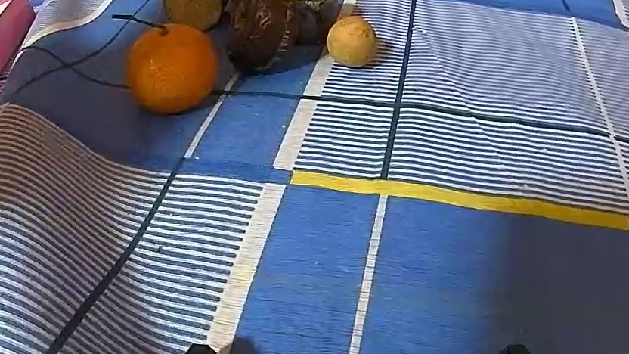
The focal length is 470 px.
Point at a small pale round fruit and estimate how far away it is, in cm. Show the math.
Pixel: (351, 43)
Edges: (327, 48), (375, 36)
Apparent size = √((375 − 327)² + (48 − 36)²) = 49 px
True size ≈ 2.1 cm
Distance from the camera = focal length × true size / apparent size = 470 × 2.1 / 49 = 20.1 cm
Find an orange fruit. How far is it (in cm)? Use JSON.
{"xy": [171, 63], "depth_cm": 16.6}
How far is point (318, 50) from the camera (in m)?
0.212
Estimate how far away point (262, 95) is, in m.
0.190
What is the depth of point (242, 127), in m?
0.178
